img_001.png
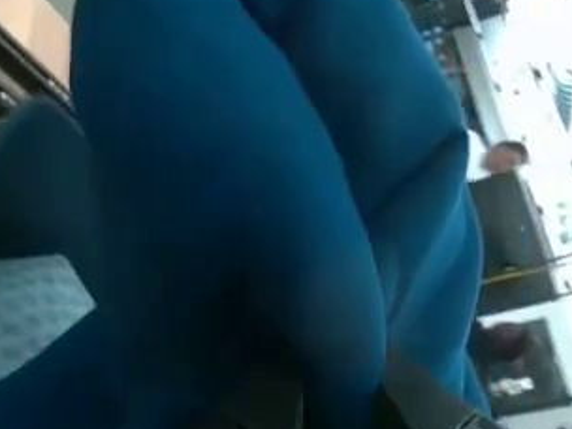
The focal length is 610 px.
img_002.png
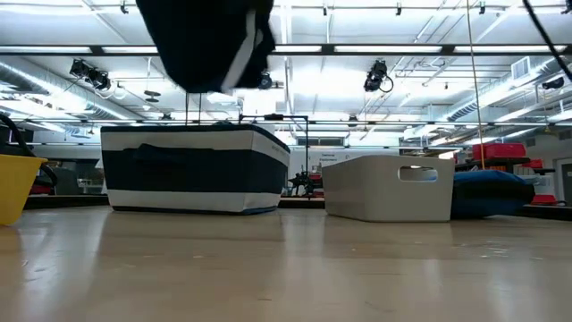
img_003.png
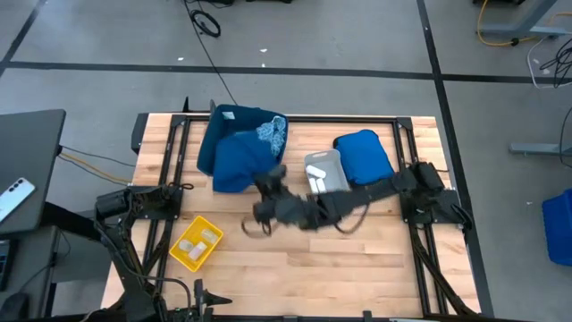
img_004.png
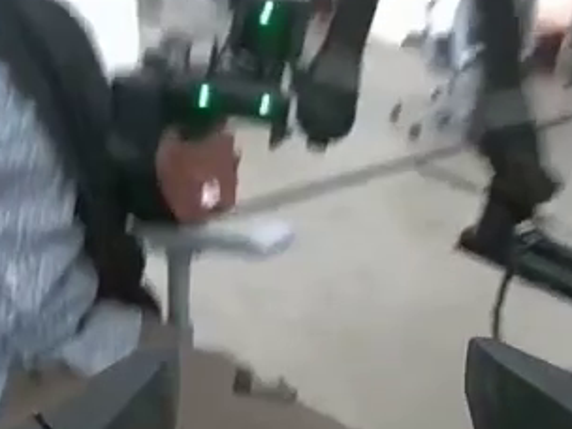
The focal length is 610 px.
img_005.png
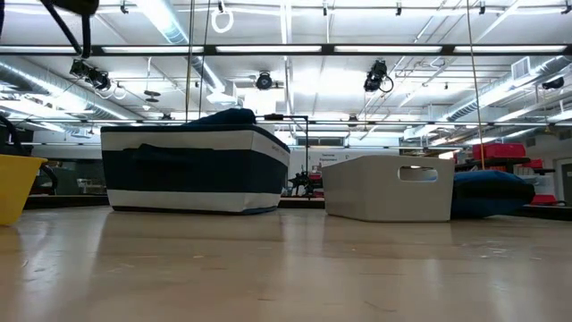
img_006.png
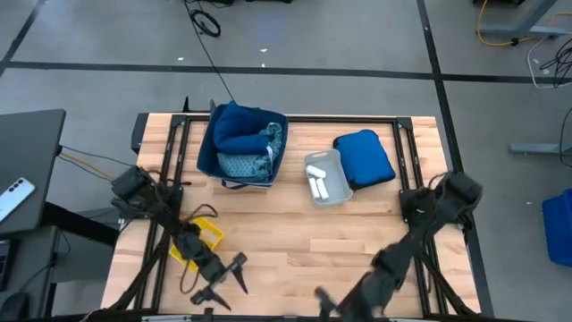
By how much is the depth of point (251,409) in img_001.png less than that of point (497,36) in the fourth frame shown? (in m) 0.502
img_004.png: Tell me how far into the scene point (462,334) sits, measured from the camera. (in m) 1.561
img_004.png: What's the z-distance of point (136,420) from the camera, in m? 0.078
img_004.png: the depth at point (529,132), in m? 0.601
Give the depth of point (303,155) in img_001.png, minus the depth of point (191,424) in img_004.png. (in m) -0.346
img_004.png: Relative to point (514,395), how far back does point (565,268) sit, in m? 0.540
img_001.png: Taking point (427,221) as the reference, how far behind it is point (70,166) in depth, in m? 0.263
